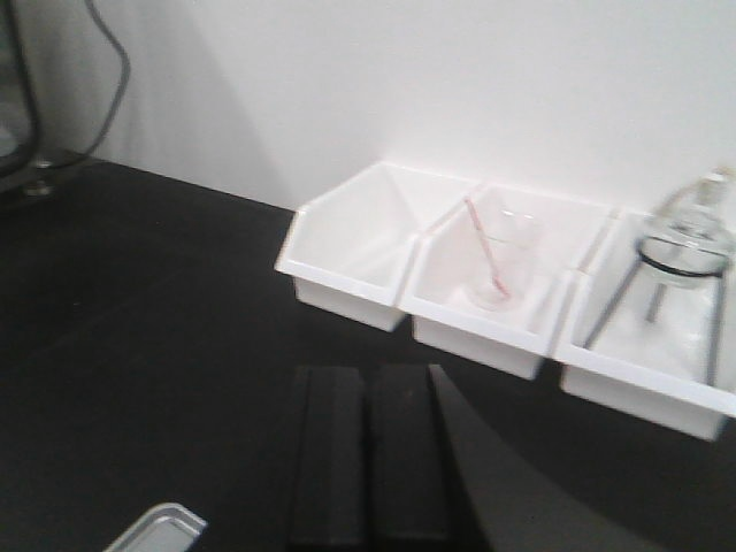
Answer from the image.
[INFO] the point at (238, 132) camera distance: 90.8 centimetres
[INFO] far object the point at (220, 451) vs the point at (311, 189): The point at (311, 189)
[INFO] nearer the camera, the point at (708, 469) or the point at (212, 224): The point at (708, 469)
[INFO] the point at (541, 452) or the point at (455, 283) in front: The point at (541, 452)
